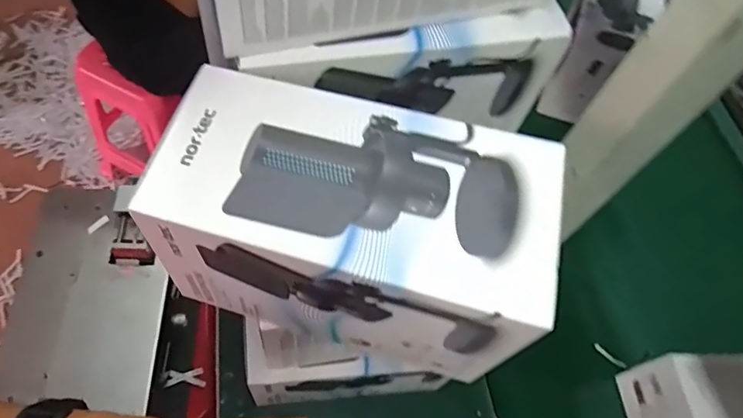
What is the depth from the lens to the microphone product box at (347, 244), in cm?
34.6
